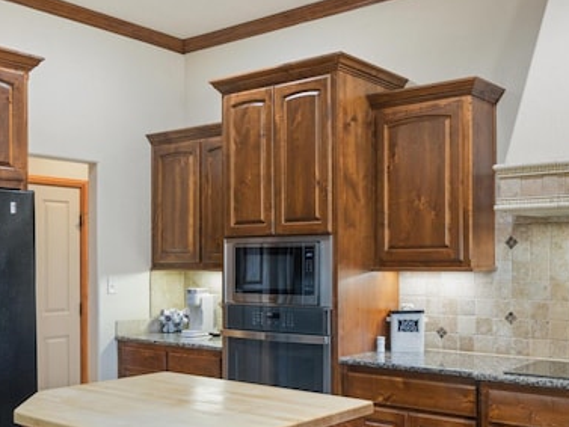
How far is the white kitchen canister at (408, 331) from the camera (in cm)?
407.4
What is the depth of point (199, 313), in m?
5.188
